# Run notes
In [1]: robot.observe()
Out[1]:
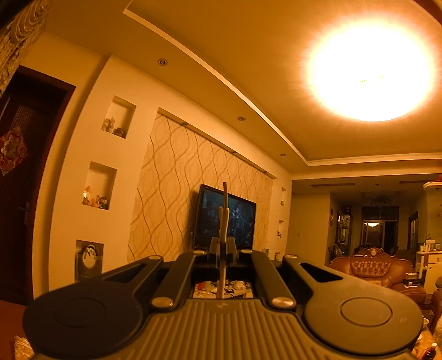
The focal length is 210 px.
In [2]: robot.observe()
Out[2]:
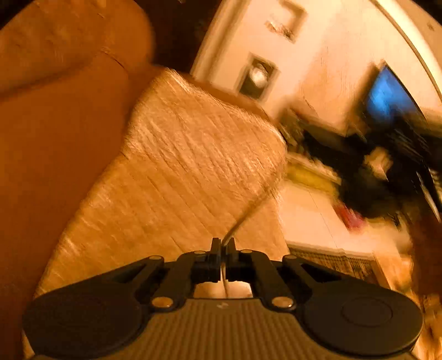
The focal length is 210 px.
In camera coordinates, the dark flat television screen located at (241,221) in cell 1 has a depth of 8.9 feet.
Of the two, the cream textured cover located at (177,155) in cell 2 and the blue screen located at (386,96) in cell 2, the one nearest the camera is the cream textured cover.
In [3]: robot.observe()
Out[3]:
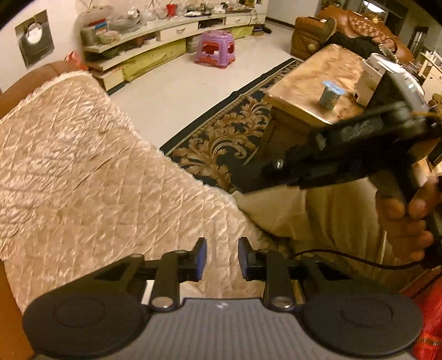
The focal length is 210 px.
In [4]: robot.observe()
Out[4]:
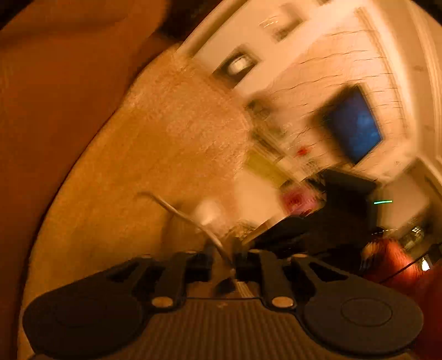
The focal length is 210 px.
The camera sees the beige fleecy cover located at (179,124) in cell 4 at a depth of 2.1 feet.
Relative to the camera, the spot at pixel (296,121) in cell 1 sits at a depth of 7.9 feet.
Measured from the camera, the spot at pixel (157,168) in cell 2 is 1.8 feet away.
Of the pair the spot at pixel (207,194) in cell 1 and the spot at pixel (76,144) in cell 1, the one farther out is the spot at pixel (207,194) in cell 1.
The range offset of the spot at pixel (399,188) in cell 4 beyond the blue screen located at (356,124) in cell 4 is 3.5 feet.
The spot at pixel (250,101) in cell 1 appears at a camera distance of 7.5 feet.
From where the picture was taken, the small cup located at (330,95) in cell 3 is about 1.4 feet away.
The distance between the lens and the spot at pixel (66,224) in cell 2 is 1.0 feet.
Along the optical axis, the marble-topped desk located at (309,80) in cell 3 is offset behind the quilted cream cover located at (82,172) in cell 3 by 0.5 feet.
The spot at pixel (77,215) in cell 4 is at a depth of 0.9 feet.
